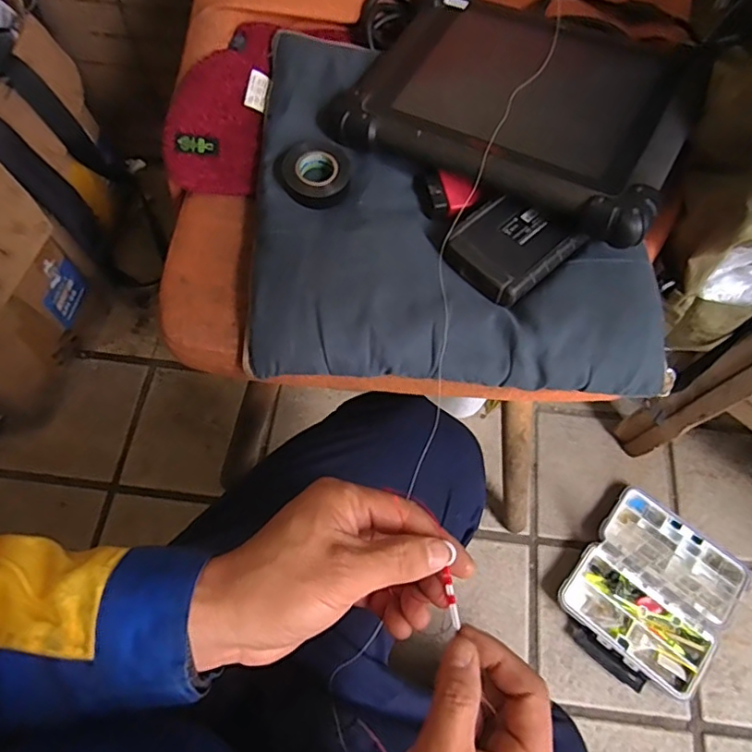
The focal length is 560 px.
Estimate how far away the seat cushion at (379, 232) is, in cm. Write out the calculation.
Edges: (248, 303), (661, 303)
Physical size ≈ 37.9 cm
Size in the image = 661 - 248 = 413 px
Distance from the camera = focal length × physical size / size in the image = 560 × 37.9 / 413 = 51.4 cm
